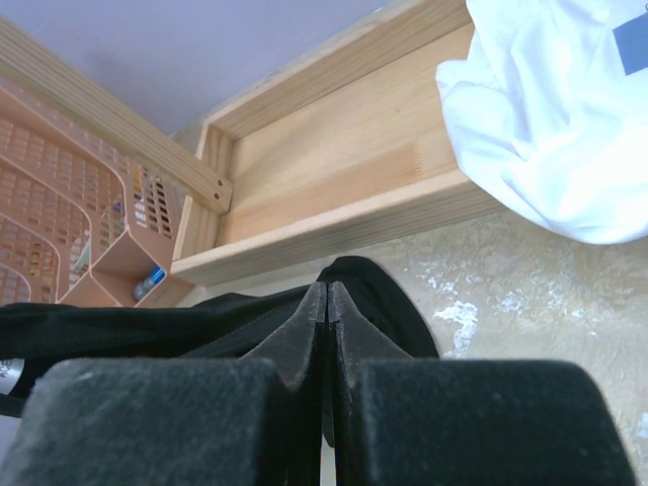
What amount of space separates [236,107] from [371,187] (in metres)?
0.244

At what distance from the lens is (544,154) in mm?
233

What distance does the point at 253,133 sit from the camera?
0.563m

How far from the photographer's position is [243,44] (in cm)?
57.9

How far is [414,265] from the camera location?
0.344m

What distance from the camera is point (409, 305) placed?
0.326 meters

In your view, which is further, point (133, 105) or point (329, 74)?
point (133, 105)

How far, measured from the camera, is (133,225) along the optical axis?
19.67 inches

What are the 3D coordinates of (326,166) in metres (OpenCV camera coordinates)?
(-0.005, -0.092, 0.449)

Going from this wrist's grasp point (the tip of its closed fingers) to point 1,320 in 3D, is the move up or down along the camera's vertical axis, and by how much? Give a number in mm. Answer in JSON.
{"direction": "down", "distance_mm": 21}

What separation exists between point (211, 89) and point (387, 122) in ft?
1.228

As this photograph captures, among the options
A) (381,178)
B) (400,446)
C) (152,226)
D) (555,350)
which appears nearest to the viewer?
(400,446)

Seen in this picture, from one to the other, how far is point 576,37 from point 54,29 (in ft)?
2.220

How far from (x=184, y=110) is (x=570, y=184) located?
0.657 m

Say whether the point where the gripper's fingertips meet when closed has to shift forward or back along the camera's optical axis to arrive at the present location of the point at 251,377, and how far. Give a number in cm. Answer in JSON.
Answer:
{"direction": "back", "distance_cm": 11.6}

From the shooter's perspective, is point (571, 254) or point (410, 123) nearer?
point (571, 254)

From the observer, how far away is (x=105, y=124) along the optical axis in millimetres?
400

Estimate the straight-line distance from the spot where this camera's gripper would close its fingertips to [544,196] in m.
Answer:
0.154

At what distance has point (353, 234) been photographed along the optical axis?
360mm

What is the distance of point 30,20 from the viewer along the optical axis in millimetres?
566

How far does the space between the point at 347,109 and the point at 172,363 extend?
0.464 meters

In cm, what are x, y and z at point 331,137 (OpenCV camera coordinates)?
(0.1, -12.9, 46.3)

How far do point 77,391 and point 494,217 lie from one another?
326mm

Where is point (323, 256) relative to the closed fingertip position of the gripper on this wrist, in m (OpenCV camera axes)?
(-0.006, -0.007, 0.254)

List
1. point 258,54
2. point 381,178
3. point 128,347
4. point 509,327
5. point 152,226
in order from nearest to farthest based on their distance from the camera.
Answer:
point 128,347, point 509,327, point 381,178, point 152,226, point 258,54

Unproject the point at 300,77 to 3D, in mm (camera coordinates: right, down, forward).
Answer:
(-37, -206, 477)

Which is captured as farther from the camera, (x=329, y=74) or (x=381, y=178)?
(x=329, y=74)
